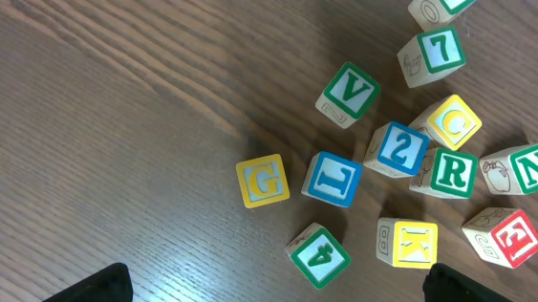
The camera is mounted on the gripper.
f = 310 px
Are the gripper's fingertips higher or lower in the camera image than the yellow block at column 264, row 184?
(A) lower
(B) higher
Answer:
A
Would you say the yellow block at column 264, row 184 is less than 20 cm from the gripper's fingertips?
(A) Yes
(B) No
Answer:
A
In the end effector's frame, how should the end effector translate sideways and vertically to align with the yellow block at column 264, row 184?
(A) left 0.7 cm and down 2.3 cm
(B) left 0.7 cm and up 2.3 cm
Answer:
A
